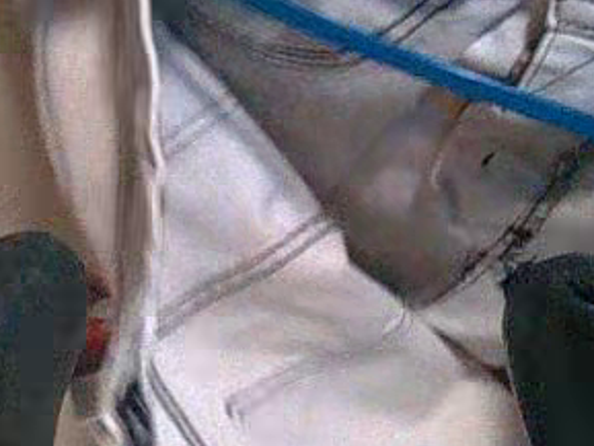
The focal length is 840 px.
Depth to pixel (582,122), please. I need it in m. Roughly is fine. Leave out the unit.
0.26
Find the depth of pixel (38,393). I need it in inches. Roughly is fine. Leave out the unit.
3
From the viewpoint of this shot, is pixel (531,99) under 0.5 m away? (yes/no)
Yes
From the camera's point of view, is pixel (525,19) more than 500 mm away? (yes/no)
No
